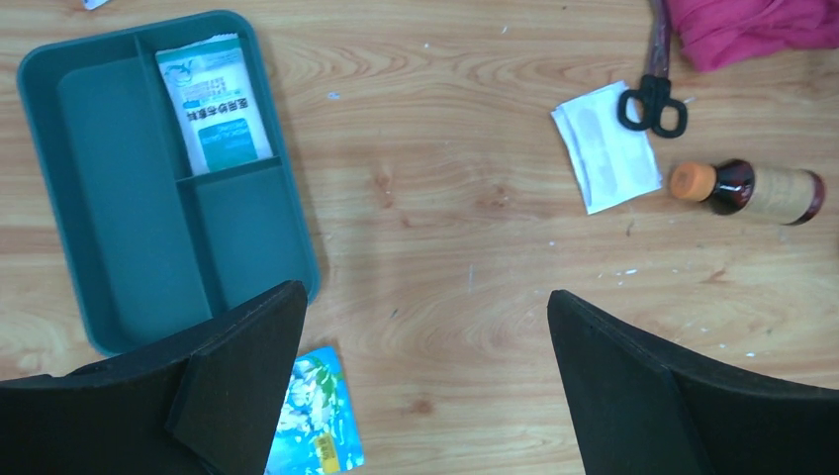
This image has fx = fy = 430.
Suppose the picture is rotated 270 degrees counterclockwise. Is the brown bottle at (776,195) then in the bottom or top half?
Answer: Bottom.
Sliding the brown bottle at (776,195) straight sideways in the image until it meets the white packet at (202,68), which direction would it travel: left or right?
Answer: Left.
